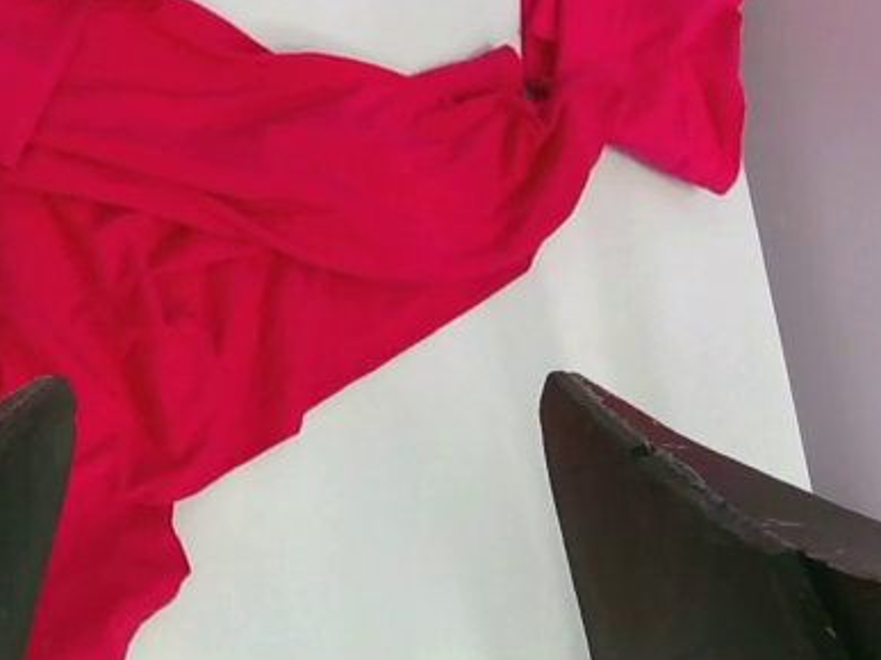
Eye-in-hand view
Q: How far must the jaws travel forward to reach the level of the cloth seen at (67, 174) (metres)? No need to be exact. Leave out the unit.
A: 0.24
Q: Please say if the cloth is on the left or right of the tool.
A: left
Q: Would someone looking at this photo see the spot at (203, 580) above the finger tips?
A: no
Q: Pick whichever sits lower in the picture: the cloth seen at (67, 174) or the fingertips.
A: the fingertips
